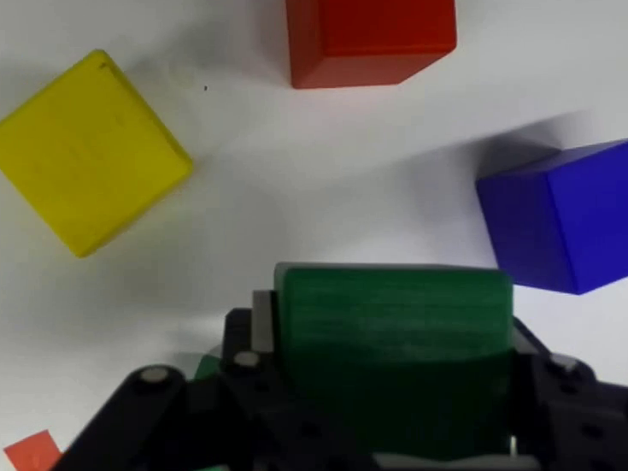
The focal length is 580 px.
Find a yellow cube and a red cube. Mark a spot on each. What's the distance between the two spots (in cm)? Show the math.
Yellow cube: pixel (84, 150), depth ~ 18.8 cm
Red cube: pixel (372, 27), depth ~ 20.3 cm
Difference in the image plane ~ 10.6 cm
Depth difference = 20.3 - 18.8 = 1.5 cm
Total distance = sqrt(difference in the image plane**2 + depth difference**2) = sqrt(10.6**2 + 1.5**2) = 10.7 cm
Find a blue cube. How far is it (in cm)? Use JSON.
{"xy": [578, 207], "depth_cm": 21.9}
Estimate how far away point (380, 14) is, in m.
0.203
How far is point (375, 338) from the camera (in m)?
0.133
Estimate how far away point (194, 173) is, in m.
0.244
